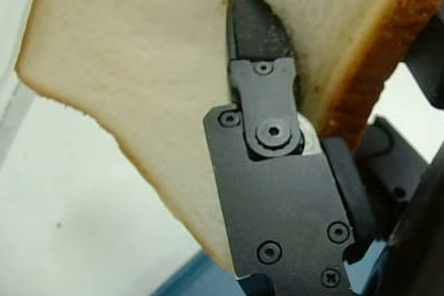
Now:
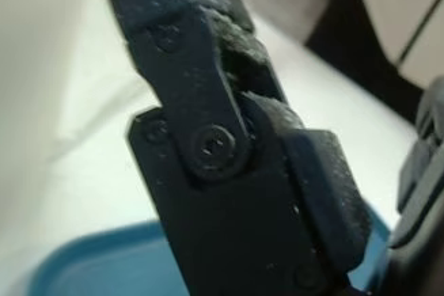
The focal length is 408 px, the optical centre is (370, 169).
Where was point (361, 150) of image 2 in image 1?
hidden
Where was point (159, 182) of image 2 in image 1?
on the gripper
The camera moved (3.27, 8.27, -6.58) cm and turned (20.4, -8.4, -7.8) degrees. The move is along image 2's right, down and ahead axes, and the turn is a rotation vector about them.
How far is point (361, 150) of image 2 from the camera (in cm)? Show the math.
Match in image 1: hidden, so can't triangulate
Depth ≈ 44.2 cm
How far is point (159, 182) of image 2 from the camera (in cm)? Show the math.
Match in image 1: it moves with the camera, so can't triangulate
Depth ≈ 7.2 cm
